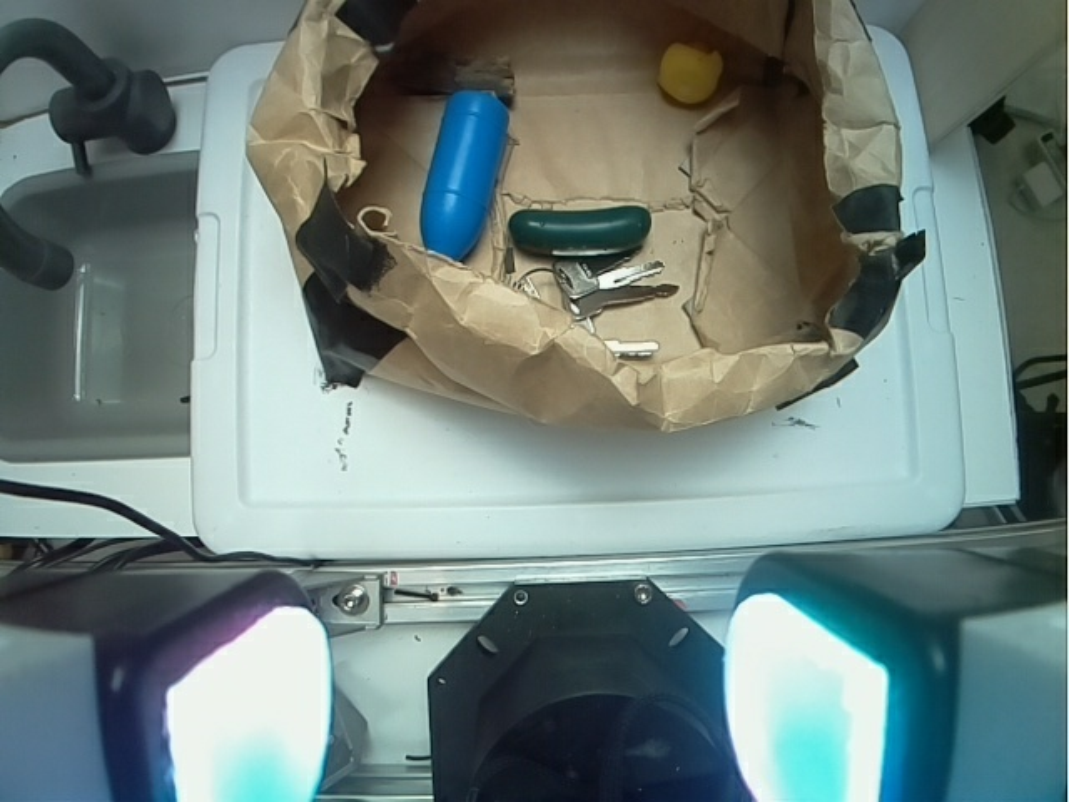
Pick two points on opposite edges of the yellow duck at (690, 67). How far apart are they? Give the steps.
Actual span ≈ 2.9 cm
Edge pixels: (685, 105), (694, 46)
Span in pixels = √((694 - 685)² + (105 - 46)²) = 60 px
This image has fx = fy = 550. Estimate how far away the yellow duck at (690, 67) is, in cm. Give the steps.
Depth = focal length · actual span / span in pixels = 550 · 2.9 / 60 = 26.6 cm
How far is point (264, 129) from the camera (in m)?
0.204
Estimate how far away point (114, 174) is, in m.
0.308
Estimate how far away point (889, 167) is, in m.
0.192
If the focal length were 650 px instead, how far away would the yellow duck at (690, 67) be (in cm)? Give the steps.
Depth = focal length · actual span / span in pixels = 650 · 2.9 / 60 = 31.4 cm
